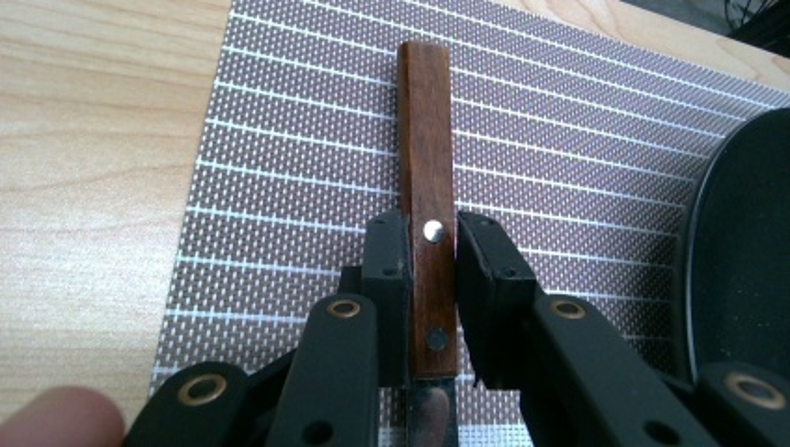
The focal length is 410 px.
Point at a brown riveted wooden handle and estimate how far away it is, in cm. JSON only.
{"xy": [423, 58], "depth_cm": 10.9}
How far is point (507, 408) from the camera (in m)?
0.112
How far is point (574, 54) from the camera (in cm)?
16.6
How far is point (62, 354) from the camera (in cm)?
8.6
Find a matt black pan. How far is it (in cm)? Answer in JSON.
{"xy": [733, 254], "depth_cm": 13.8}
